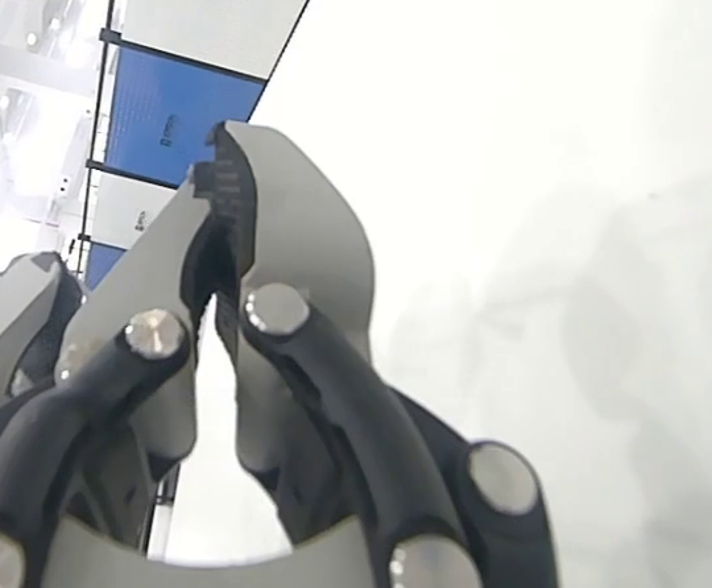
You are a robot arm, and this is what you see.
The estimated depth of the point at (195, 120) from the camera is 324.1 centimeters.
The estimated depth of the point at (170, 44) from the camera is 277.5 centimeters.
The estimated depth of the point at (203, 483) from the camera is 49.2 centimeters.
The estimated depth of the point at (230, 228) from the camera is 11.2 centimeters.
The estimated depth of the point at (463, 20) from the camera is 24.4 centimeters.
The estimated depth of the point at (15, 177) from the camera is 600.5 centimeters.
